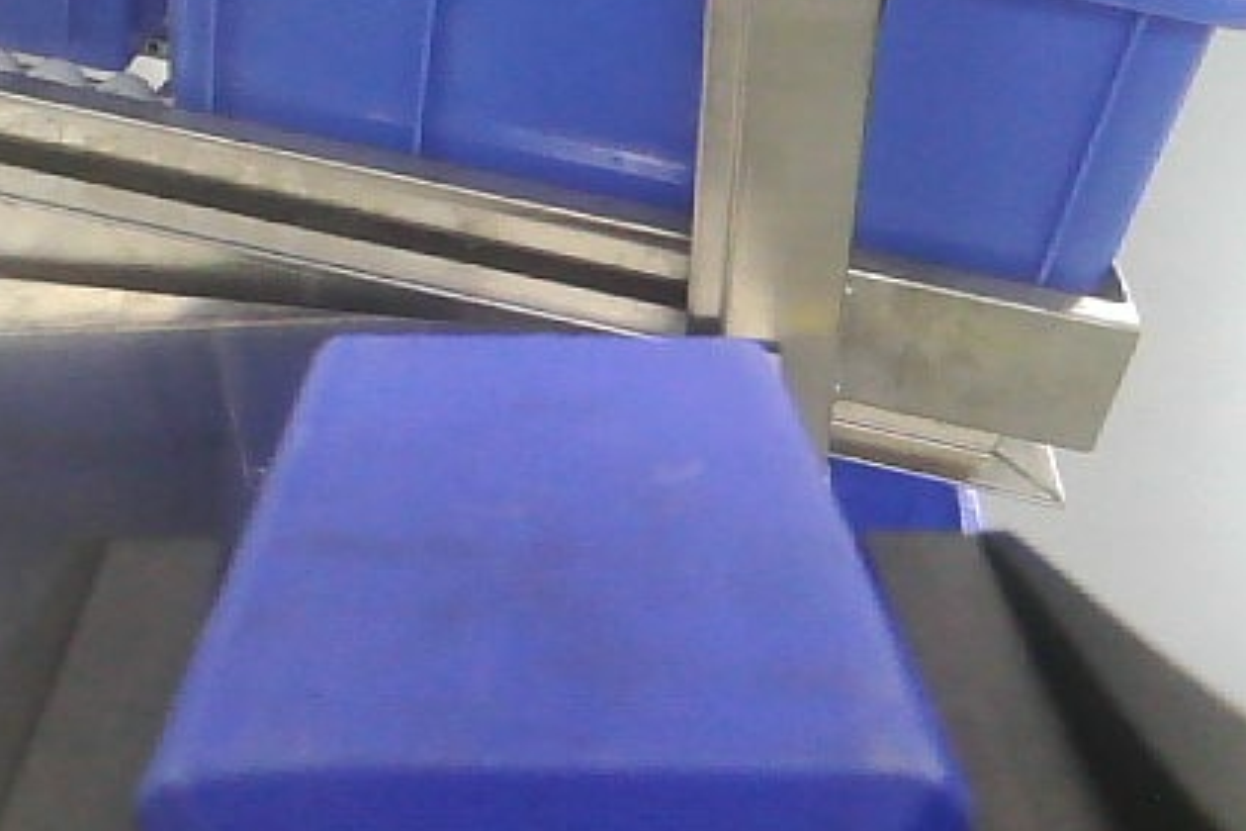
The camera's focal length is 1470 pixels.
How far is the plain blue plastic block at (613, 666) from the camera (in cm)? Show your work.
Actual span ≈ 3.9 cm
Edge pixels: (194, 666), (906, 666)
Span in the image = 906 - 194 = 712 px
Distance from the camera = focal length · actual span / span in the image = 1470 · 3.9 / 712 = 8.1 cm
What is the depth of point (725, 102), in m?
0.573
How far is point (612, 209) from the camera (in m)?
0.661
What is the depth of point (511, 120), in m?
0.671
